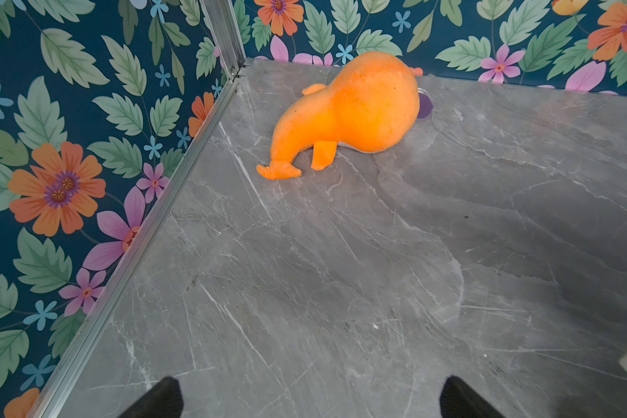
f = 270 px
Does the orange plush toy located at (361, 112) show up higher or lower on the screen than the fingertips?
higher
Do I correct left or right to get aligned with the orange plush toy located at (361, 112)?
right
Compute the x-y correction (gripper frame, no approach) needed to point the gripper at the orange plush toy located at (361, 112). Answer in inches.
right by 2.2 and up by 2.7
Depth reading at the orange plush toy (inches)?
12.7
